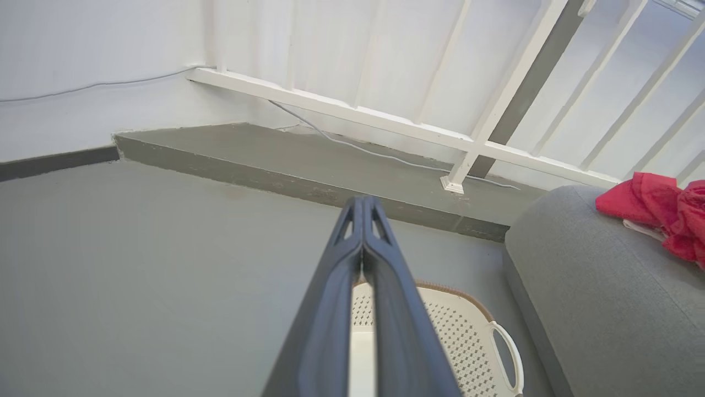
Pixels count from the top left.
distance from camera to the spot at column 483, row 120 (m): 0.80
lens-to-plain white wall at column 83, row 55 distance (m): 0.56
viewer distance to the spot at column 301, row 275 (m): 0.61
